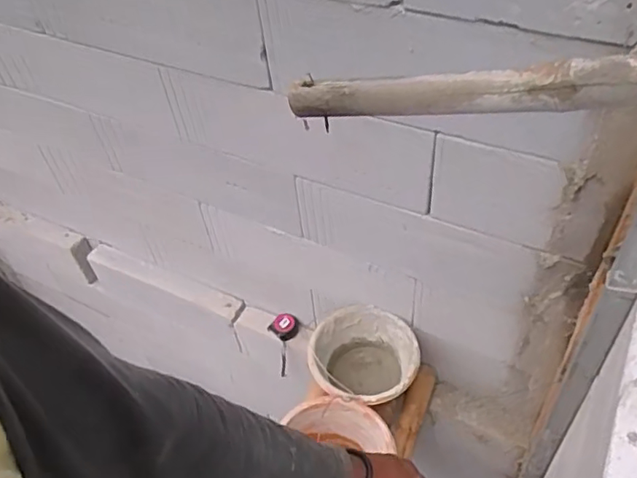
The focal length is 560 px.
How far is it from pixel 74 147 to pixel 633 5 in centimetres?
156.6

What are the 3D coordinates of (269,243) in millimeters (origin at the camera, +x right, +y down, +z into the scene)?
(-132, 13, 1494)

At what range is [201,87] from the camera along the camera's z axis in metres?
1.196

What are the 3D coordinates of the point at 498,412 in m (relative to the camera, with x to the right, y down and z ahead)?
(0.470, 0.452, 1.454)

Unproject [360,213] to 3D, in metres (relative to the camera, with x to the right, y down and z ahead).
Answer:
(0.090, -0.054, 1.197)

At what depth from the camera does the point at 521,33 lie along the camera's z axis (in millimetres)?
761

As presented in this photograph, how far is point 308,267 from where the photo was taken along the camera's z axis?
1474 millimetres

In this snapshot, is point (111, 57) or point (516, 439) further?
point (516, 439)

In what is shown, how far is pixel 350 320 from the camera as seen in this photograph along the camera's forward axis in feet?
4.782

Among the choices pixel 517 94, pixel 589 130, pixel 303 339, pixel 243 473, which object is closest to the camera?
pixel 243 473

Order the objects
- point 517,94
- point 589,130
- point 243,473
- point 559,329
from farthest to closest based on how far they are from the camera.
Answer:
point 559,329, point 589,130, point 517,94, point 243,473

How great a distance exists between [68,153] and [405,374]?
4.141ft

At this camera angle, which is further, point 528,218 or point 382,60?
point 528,218

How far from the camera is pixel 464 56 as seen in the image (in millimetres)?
822

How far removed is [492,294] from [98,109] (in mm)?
1105

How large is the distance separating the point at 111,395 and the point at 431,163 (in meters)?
0.810

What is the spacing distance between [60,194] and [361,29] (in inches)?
60.17

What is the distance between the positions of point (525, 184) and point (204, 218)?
3.046 ft

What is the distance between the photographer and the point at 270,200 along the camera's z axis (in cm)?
135.7

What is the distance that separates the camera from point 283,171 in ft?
4.068

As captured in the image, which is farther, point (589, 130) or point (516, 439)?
point (516, 439)

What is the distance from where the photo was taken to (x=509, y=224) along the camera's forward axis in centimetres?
101.6

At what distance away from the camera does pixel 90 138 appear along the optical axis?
64.64 inches
